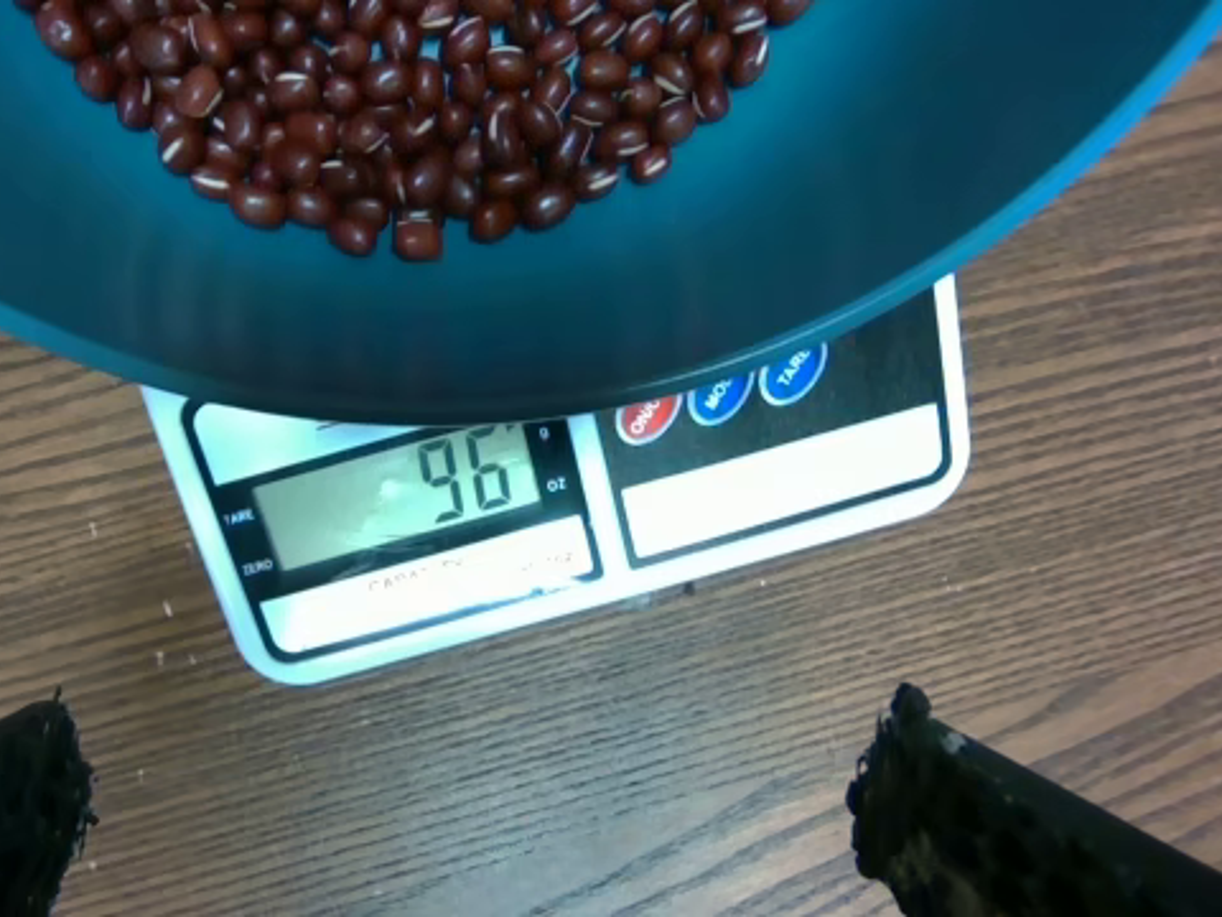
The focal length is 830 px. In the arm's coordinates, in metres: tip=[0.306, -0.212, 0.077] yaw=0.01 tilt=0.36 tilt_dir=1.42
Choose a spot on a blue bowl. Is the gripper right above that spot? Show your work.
Blue bowl: at (927, 113)
Spot straight below the gripper: (466, 597)
Gap right in the image ≈ 0.052 m
Gap up in the image ≈ 0.073 m
Image right, in the arm's axes = (cos(yaw), sin(yaw)) = (cos(0.01), sin(0.01)) = (1.000, 0.010)
Image up, in the arm's axes = (-sin(yaw), cos(yaw)) = (-0.010, 1.000)
Move = gap right * image right + gap up * image up = 0.052 * (1.000, 0.010) + 0.073 * (-0.010, 1.000) = (0.051, 0.074) m
Goal = tip + move = (0.306, -0.212) + (0.051, 0.074) = (0.357, -0.138) m
Length of the move = sqrt(0.051^2 + 0.074^2) = 0.090 m
Lined up (within 0.02 m)? 0.090 >= 0.02, so no
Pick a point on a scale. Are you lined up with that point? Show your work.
Scale: at (400, 538)
Spot straight below the gripper: (466, 597)
Gap right in the image ≈ -0.012 m
Gap up in the image ≈ 0.012 m
Image right, in the arm's axes = (cos(yaw), sin(yaw)) = (cos(0.01), sin(0.01)) = (1.000, 0.010)
Image up, in the arm's axes = (-sin(yaw), cos(yaw)) = (-0.010, 1.000)
Move = gap right * image right + gap up * image up = -0.012 * (1.000, 0.010) + 0.012 * (-0.010, 1.000) = (-0.012, 0.012) m
Goal = tip + move = (0.306, -0.212) + (-0.012, 0.012) = (0.294, -0.200) m
Length of the move = sqrt((-0.012)^2 + 0.012^2) = 0.017 m
Lined up (within 0.02 m)? 0.017 < 0.02, so yes
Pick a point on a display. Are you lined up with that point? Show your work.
Display: at (451, 480)
Spot straight below the gripper: (466, 597)
Gap right in the image ≈ -0.003 m
Gap up in the image ≈ 0.023 m
Image right, in the arm's axes = (cos(yaw), sin(yaw)) = (cos(0.01), sin(0.01)) = (1.000, 0.010)
Image up, in the arm's axes = (-sin(yaw), cos(yaw)) = (-0.010, 1.000)
Move = gap right * image right + gap up * image up = -0.003 * (1.000, 0.010) + 0.023 * (-0.010, 1.000) = (-0.003, 0.023) m
Goal = tip + move = (0.306, -0.212) + (-0.003, 0.023) = (0.303, -0.189) m
Length of the move = sqrt((-0.003)^2 + 0.023^2) = 0.023 m
Lined up (within 0.02 m)? 0.023 >= 0.02, so no
